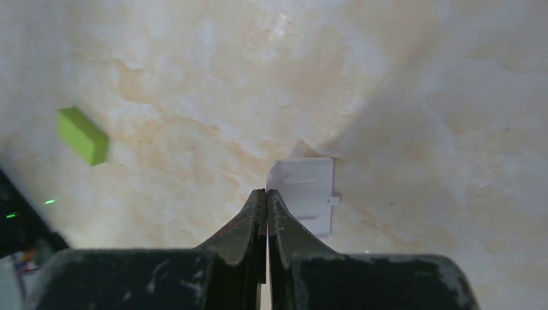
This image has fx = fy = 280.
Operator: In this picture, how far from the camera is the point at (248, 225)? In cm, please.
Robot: 9.5
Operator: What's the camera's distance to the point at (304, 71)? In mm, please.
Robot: 141
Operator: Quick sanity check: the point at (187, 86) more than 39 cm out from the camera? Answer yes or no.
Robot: no
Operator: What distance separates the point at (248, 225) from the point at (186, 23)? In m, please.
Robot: 0.131
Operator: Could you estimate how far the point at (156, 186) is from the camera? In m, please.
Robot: 0.221
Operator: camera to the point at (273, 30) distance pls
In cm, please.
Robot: 14.2
